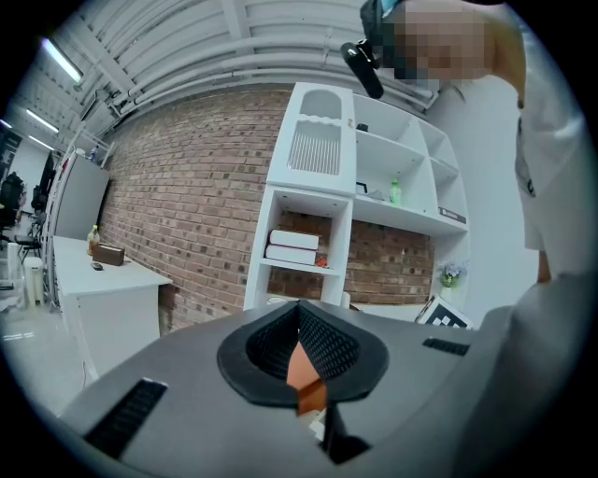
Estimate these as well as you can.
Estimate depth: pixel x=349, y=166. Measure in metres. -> Depth: 0.447 m.
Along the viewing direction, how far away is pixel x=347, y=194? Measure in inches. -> 17.4 in from the camera.
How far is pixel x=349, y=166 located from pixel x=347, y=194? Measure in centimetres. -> It comes to 10.7 cm.
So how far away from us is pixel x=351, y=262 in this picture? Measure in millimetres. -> Looks like 723 mm.
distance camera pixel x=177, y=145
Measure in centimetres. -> Somewhere near 85.1 cm.
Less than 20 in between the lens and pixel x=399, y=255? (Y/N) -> N.
